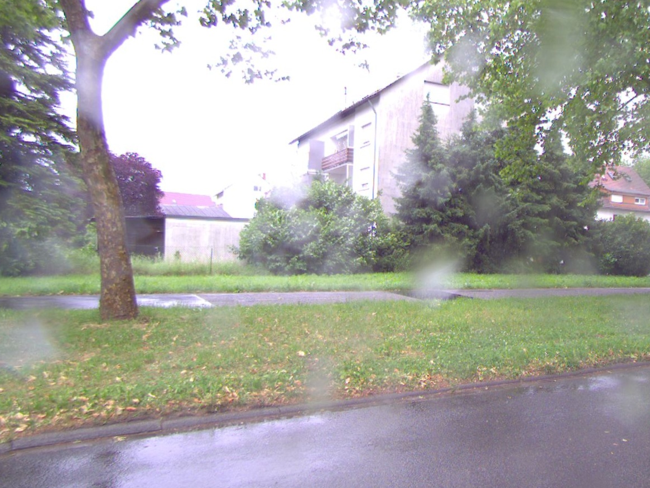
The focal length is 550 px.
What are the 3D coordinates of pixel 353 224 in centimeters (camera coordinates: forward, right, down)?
(2673, 144, -92)

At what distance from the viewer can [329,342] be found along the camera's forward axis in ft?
23.9

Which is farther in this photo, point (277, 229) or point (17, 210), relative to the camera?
point (277, 229)

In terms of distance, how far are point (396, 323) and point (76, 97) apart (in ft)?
18.3

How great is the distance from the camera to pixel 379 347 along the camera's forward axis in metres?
6.99

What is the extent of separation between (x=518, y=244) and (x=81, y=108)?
26913mm

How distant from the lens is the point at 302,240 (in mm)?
24568

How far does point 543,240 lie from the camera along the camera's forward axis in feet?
102

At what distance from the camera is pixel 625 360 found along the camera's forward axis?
7.23 metres

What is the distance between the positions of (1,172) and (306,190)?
38.9 ft

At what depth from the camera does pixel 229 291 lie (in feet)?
42.9

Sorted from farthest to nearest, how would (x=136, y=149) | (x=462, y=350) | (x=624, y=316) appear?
(x=136, y=149)
(x=624, y=316)
(x=462, y=350)

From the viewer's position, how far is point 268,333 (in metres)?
7.89

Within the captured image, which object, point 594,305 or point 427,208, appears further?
point 427,208

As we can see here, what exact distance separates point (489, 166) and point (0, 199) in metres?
22.8

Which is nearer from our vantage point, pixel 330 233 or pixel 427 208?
pixel 330 233

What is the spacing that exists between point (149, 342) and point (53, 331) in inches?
48.4

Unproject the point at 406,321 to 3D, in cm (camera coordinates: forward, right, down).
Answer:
(890, 135, 122)

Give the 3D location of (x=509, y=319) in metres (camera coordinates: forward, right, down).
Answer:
(9.55, 3.33, 1.30)

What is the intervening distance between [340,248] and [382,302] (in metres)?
14.4

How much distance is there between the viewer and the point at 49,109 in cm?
2059

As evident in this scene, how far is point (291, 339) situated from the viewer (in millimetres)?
7314

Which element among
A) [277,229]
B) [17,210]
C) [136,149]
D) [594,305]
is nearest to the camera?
[594,305]
